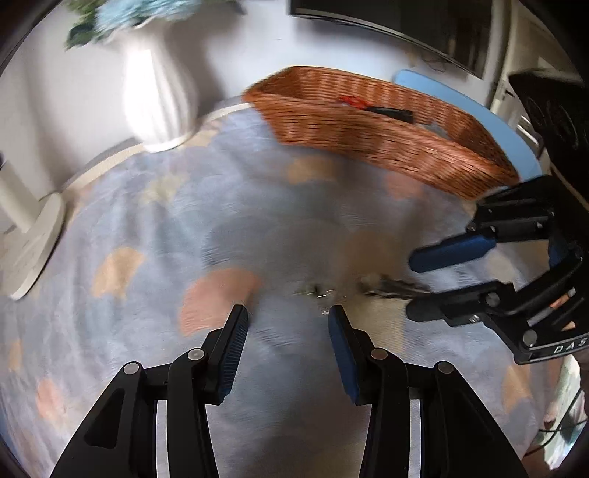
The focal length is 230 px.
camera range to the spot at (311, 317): 12.8 cm.
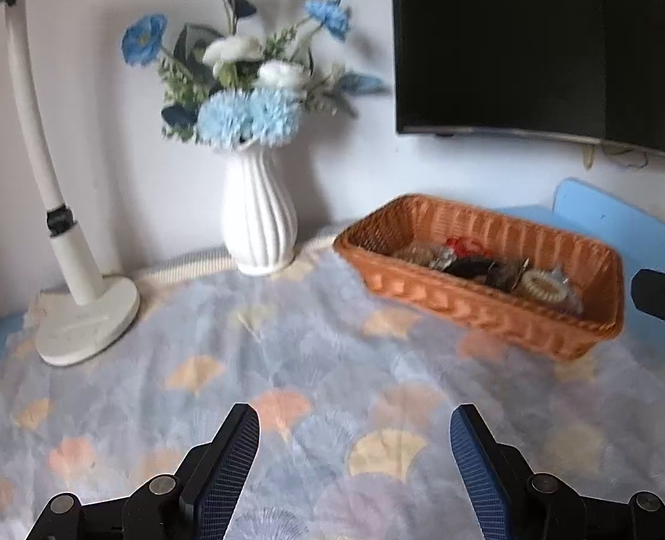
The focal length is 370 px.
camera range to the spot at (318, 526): 19.2 cm.
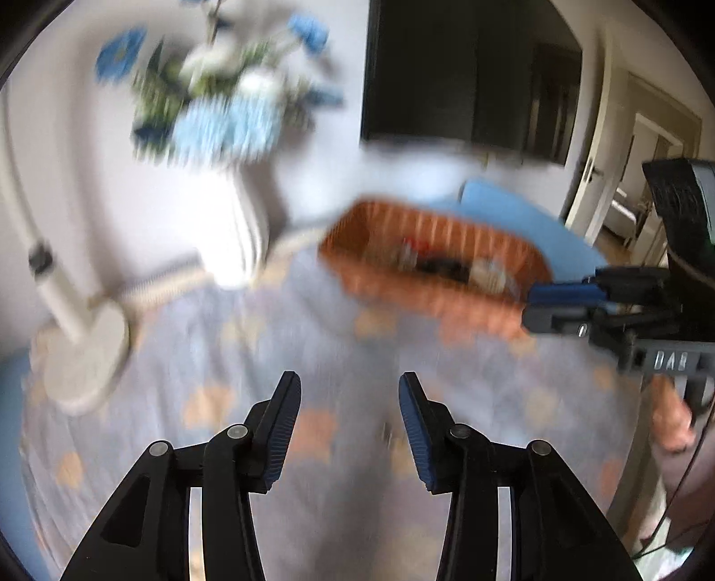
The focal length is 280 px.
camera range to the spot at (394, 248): 39.8 cm.
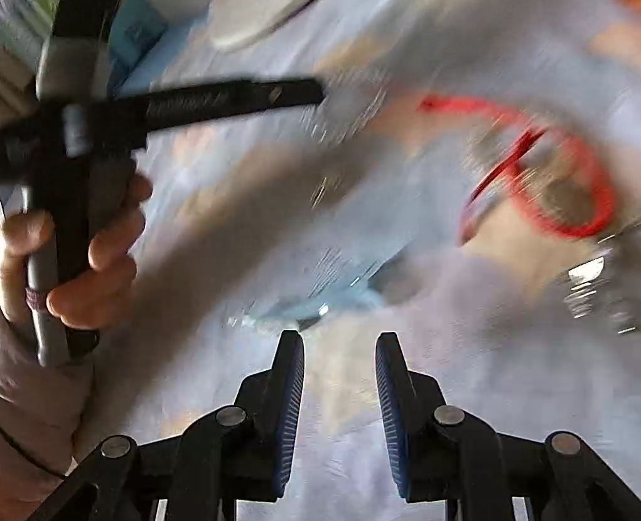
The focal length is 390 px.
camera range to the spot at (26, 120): 11.6 cm.
